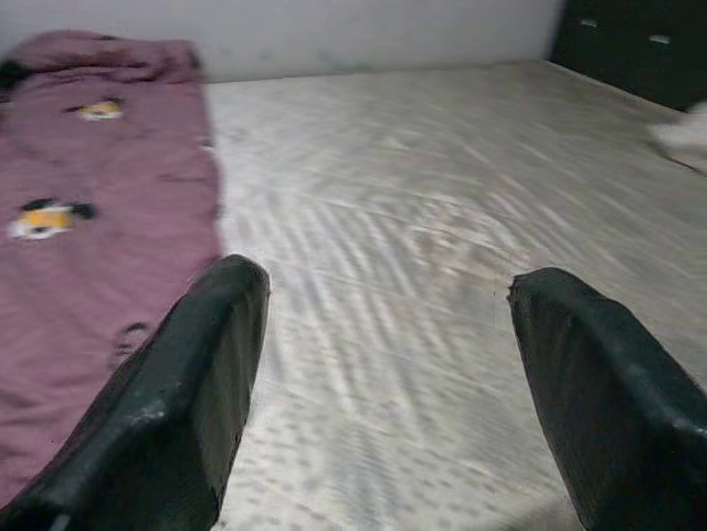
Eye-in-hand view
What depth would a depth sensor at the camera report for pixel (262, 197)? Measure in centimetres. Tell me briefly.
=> Approximately 83.3 centimeters.
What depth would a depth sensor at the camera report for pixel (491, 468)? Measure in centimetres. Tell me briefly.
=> Approximately 44.2 centimeters.
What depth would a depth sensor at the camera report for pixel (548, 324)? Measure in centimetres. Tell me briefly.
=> Approximately 8.6 centimeters.
